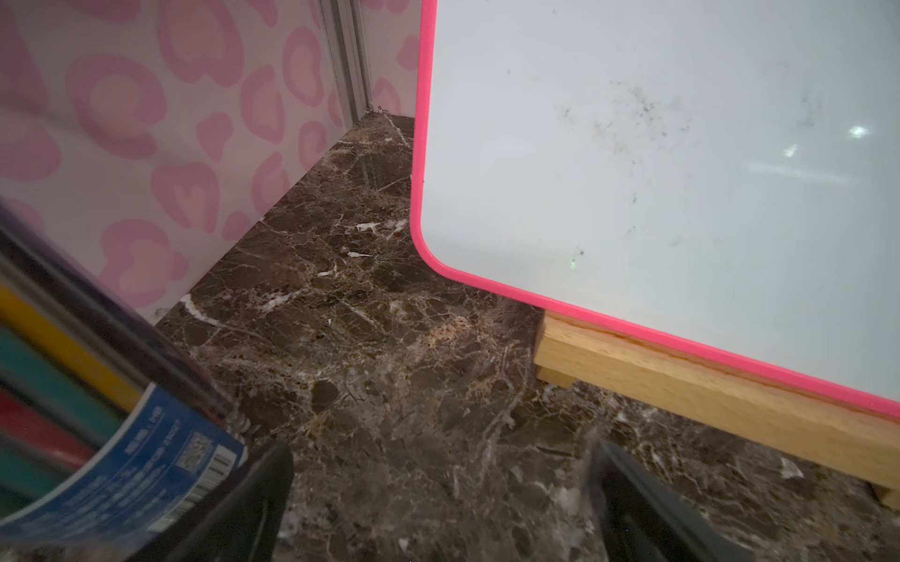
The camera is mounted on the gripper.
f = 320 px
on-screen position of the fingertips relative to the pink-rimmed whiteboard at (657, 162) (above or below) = below
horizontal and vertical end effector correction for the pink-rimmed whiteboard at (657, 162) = 3.0 inches right, then 2.9 inches up
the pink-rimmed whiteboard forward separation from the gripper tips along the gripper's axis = 2.1 inches
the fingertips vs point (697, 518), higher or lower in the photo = higher
